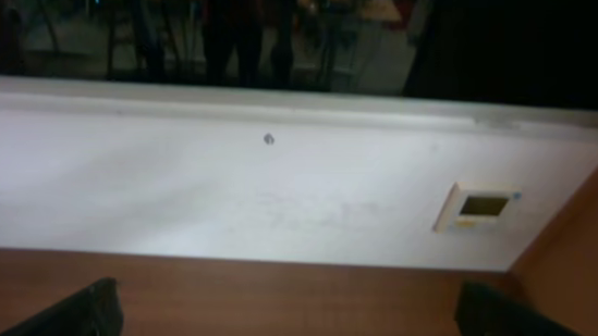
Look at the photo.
the spot at column 373, row 187-the spot at column 205, row 271 closer to camera	the spot at column 373, row 187
depth order the spot at column 156, row 146 vs the spot at column 504, row 265 - farther	the spot at column 504, row 265
camera range to the spot at column 97, row 314	0.081 m
sensor-to-spot at column 583, row 212 distance	0.638 m
the spot at column 271, row 109 camera distance	0.542 m
